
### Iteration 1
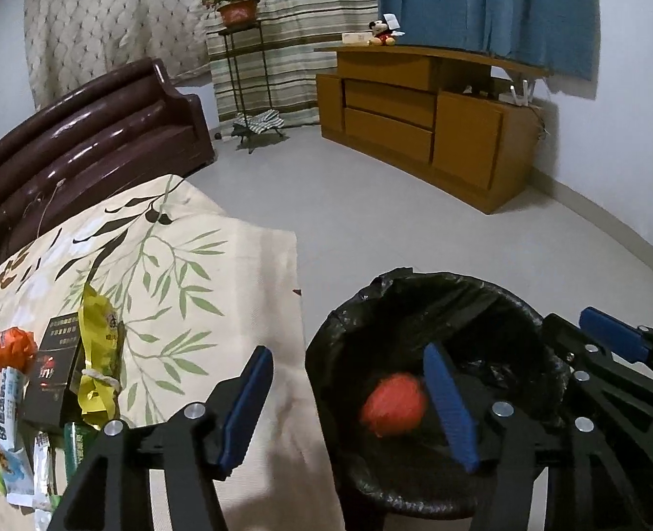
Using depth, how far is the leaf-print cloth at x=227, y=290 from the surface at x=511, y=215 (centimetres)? 137
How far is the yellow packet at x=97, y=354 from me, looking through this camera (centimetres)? 13
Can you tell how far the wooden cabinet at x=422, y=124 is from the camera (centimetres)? 124

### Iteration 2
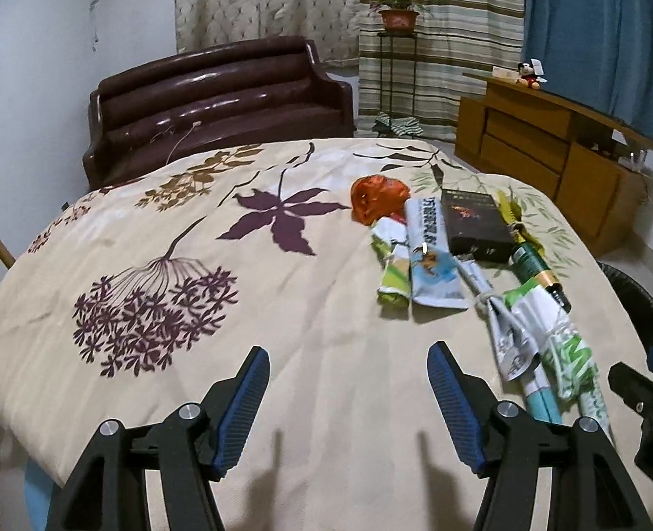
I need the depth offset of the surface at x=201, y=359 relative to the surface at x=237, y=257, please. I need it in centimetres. -8
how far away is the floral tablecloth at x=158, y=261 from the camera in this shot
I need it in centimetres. 24

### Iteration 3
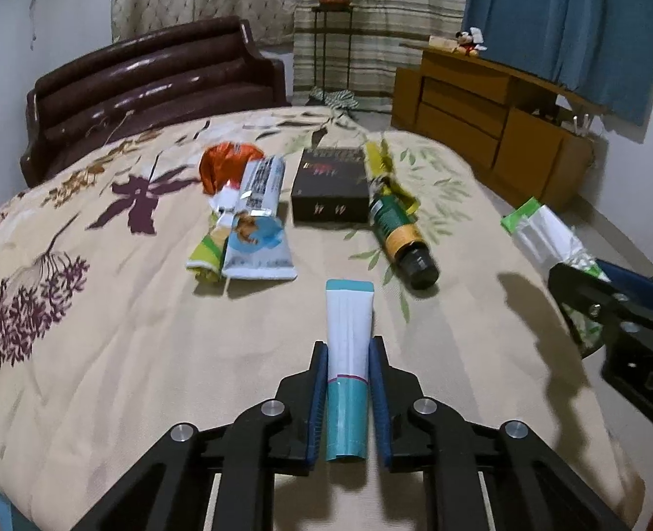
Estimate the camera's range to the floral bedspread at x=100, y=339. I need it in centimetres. 14
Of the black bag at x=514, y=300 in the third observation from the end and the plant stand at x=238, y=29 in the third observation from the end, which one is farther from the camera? plant stand

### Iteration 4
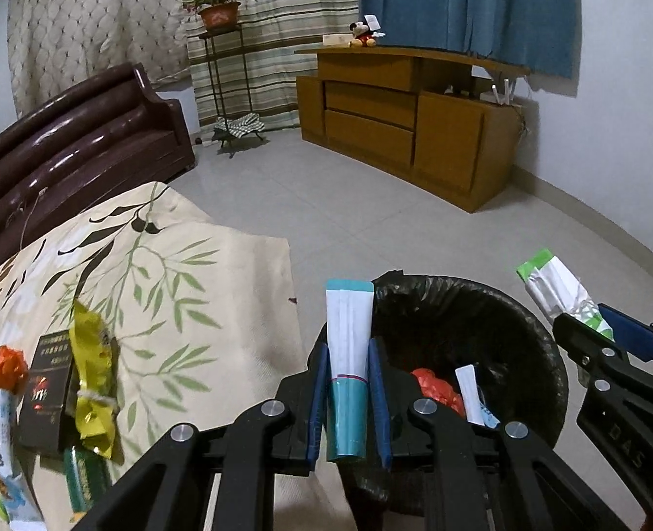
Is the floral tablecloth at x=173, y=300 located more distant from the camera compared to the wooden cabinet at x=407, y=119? Nope
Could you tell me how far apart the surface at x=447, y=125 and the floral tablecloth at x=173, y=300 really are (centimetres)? 123
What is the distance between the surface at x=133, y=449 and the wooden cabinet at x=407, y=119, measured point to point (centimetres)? 143

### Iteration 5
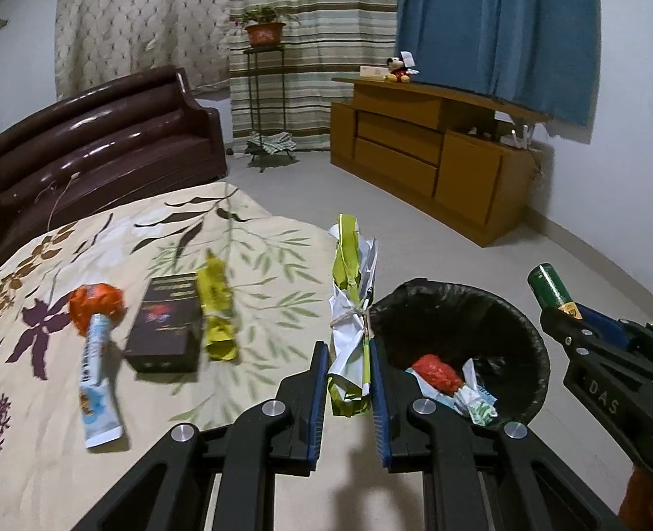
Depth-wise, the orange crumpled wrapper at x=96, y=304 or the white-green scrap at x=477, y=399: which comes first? orange crumpled wrapper
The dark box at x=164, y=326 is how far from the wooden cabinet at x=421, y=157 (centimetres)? 150

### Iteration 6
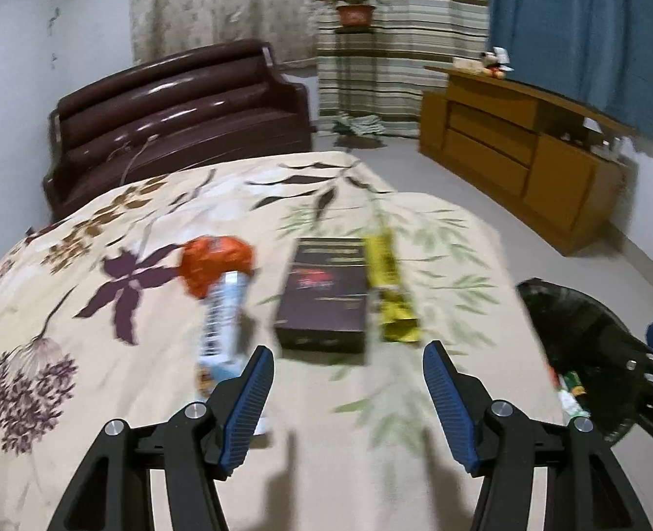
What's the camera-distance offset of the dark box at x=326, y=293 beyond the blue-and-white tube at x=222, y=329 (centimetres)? 3
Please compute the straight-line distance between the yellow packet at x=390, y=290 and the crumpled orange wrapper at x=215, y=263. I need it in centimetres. 12
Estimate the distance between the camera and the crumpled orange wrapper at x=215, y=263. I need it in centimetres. 20
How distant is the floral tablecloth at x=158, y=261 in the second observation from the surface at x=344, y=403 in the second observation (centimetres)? 21
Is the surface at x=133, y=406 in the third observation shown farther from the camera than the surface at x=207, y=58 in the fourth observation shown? Nope
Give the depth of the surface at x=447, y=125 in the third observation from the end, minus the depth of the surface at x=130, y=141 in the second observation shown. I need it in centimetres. -59
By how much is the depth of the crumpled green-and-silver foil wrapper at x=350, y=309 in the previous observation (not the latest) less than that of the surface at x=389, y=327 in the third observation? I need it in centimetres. 2
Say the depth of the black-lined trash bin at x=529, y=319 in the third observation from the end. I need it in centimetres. 25
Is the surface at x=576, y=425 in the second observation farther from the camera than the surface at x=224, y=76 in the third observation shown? Nope
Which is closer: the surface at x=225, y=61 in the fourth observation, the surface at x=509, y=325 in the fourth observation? surface at x=509, y=325 in the fourth observation
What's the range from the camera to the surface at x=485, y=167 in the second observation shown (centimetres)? 173
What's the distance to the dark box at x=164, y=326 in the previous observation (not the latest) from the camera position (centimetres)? 19
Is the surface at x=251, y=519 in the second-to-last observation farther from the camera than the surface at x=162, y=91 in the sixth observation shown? Nope
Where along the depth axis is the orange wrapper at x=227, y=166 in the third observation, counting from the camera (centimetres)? 23
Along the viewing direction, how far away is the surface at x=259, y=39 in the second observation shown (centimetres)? 189
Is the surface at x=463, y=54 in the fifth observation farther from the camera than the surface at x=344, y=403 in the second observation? Yep
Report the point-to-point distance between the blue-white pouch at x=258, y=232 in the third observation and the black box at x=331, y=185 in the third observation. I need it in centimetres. 6
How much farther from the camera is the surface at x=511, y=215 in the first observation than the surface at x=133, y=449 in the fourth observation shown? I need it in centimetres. 107
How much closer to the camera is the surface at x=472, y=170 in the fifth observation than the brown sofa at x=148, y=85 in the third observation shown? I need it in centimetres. 44
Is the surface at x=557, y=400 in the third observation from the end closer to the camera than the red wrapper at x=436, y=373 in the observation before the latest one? Yep
